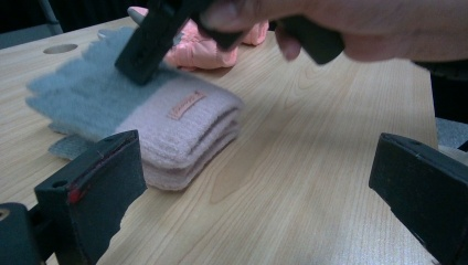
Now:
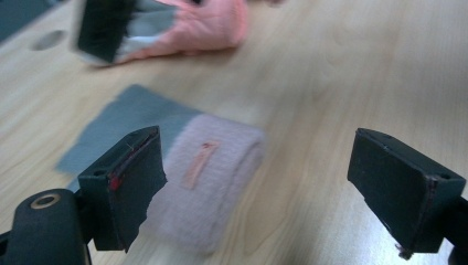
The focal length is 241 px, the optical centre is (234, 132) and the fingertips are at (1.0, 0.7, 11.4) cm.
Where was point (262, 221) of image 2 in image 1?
[229, 181]
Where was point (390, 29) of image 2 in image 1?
[348, 75]
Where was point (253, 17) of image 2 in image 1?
[243, 56]
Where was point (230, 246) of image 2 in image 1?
[197, 196]
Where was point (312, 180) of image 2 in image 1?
[277, 157]
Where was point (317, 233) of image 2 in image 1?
[277, 192]
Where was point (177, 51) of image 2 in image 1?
[178, 66]
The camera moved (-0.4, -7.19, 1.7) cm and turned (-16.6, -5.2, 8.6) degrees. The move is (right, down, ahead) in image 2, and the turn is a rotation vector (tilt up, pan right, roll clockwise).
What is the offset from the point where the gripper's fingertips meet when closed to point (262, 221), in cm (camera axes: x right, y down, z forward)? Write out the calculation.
Match in image 1: (229, 181)
Lens distortion: small
Without the rotation = (229, 181) rotated by (16.6, 5.2, -8.6) degrees = (253, 109)
Shift in y = 109 − 221 = -112 px
Pixels from centre = 109 − 132 = -23 px
Depth = (focal length × move down − pixels from centre × move ahead) / shift = (241 × (-7.19) − (-23) × 1.7) / (-112) = (-1732.79 − (-39.1)) / (-112) = -1693.69 / (-112) = 15.1 cm
Right of the camera = (x − centre x) × depth / focal length = (262 − 234) × 15.1 / 241 = 1.8 cm
Down from the camera = (y − centre y) × depth / focal length = (221 − 132) × 15.1 / 241 = 5.6 cm
From the fingertips = (right, down, depth) − fingertips = (1.8, 5.6, 15.1) − (1.0, 0.7, 11.4) = (0.8, 4.9, 3.7) cm
Between the fingers? no
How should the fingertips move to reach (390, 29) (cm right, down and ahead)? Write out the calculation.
Match in image 1: (348, 75)
Lens distortion: small
Without the rotation = (348, 75) rotated by (16.6, 5.2, -8.6) degrees = (377, -35)
Shift in y = -35 − 29 = -64 px
Pixels from centre = -35 − 132 = -167 px
Depth = (focal length × move down − pixels from centre × move ahead) / shift = (241 × (-7.19) − (-167) × 1.7) / (-64) = (-1732.79 − (-283.9)) / (-64) = -1448.89 / (-64) = 22.6 cm
Right of the camera ≈ 14.8 cm
Down from the camera ≈ -9.9 cm
From the fingertips = (right, down, depth) − fingertips = (14.8, -9.9, 22.6) − (1.0, 0.7, 11.4) = (13.8, -10.6, 11.2) cm
Between the fingers? no
